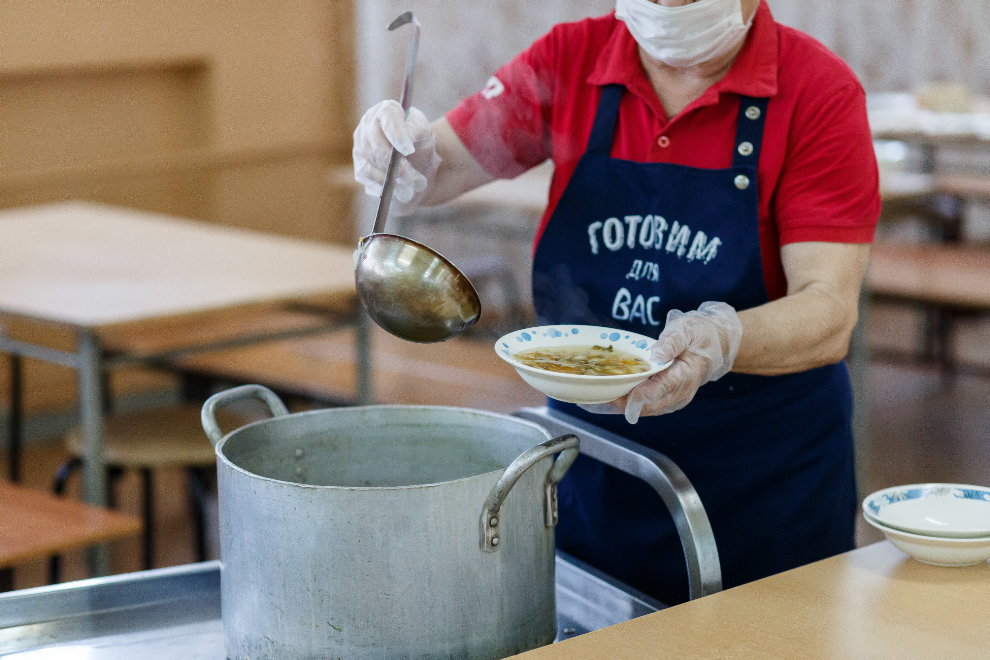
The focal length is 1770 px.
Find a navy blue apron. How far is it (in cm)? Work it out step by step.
Pixel: (731, 417)
Edge pixels: (612, 85), (750, 580)
Apparent size = sqrt((750 - 612)^2 + (580 - 85)^2) = 514 px
Physical size ≈ 64.9 cm
Depth = focal length * physical size / apparent size = 1770 * 64.9 / 514 = 223.5 cm
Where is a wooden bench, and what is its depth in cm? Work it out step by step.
Pixel: (390, 372)
Edge pixels: (176, 360), (542, 396)
Apparent size = sqrt((542 - 176)^2 + (396 - 360)^2) = 368 px
Physical size ≈ 99.6 cm
Depth = focal length * physical size / apparent size = 1770 * 99.6 / 368 = 479.1 cm
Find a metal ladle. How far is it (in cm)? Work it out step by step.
Pixel: (411, 264)
Edge pixels: (393, 21), (420, 341)
Apparent size = sqrt((420 - 393)^2 + (341 - 21)^2) = 321 px
Physical size ≈ 35.7 cm
Depth = focal length * physical size / apparent size = 1770 * 35.7 / 321 = 196.9 cm
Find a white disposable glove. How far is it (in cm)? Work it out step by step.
Pixel: (690, 357)
Edge pixels: (627, 414), (734, 312)
Apparent size = sqrt((734 - 627)^2 + (414 - 312)^2) = 148 px
Physical size ≈ 16.3 cm
Depth = focal length * physical size / apparent size = 1770 * 16.3 / 148 = 194.9 cm
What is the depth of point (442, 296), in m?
1.956
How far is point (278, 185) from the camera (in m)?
6.100
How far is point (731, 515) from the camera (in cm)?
224.7
